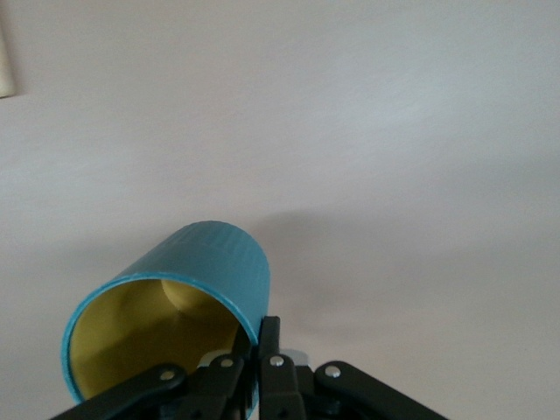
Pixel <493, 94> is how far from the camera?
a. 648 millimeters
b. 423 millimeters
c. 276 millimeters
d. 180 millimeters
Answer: c.
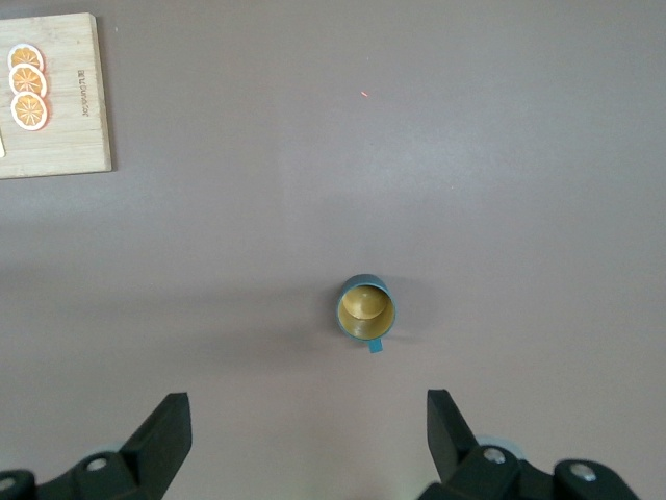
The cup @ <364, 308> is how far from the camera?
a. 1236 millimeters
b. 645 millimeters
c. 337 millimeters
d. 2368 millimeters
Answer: b.
